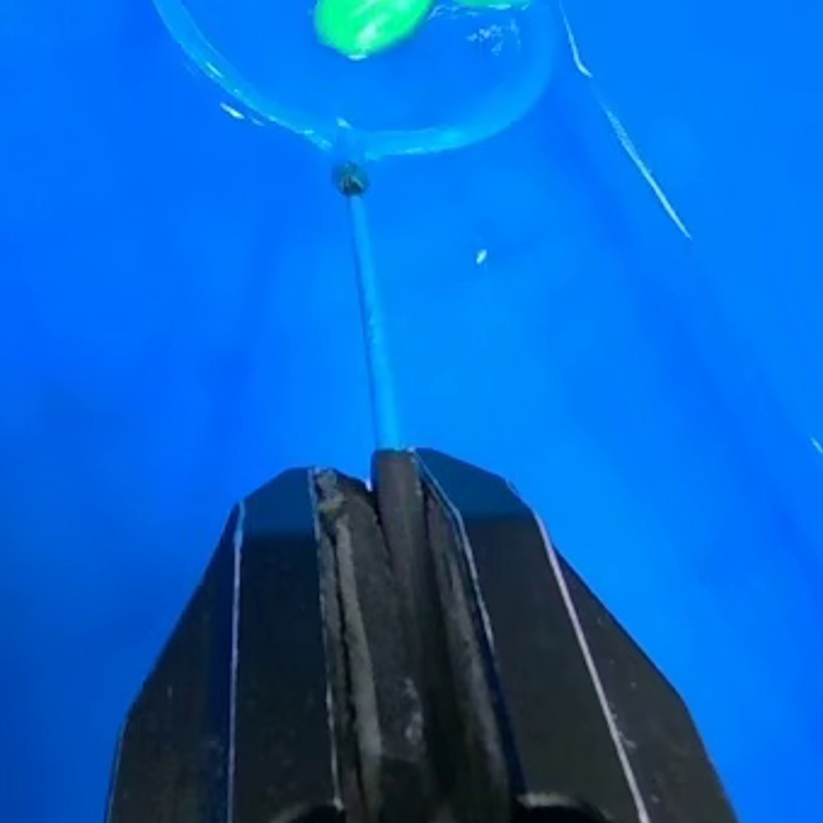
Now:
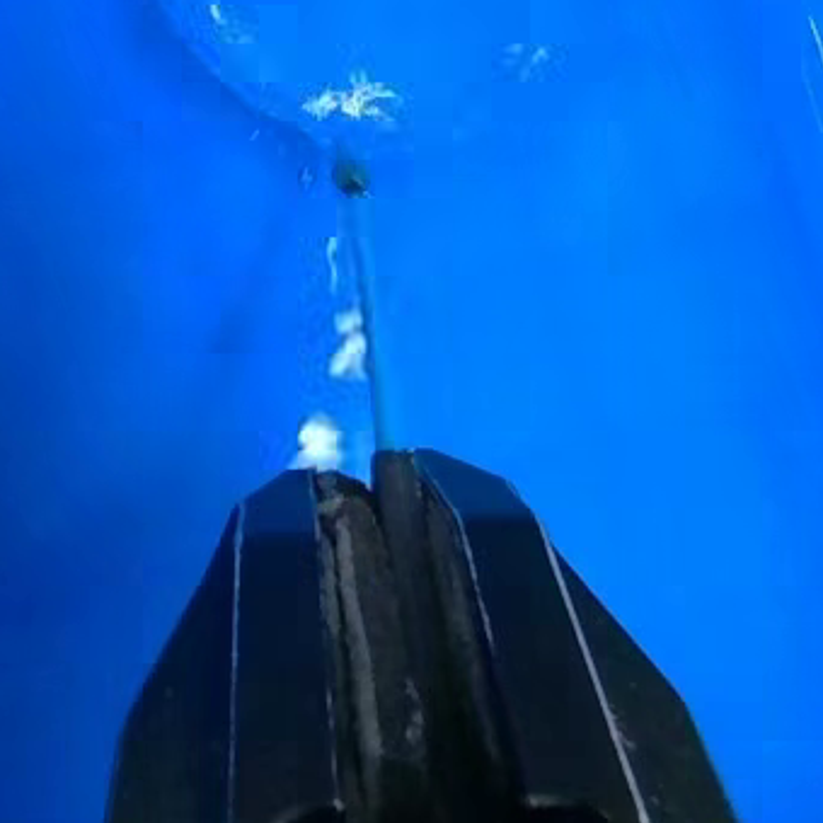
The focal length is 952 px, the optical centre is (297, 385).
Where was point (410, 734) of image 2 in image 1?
on the gripper
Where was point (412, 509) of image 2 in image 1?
on the gripper
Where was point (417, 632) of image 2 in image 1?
on the gripper
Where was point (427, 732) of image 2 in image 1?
on the gripper
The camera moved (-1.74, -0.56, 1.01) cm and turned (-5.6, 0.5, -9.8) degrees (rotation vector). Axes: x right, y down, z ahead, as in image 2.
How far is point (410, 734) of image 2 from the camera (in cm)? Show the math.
Match in image 1: it moves with the camera, so can't triangulate
Estimated depth ≈ 6.2 cm
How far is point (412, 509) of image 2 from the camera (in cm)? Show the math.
Match in image 1: it moves with the camera, so can't triangulate
Estimated depth ≈ 8.0 cm
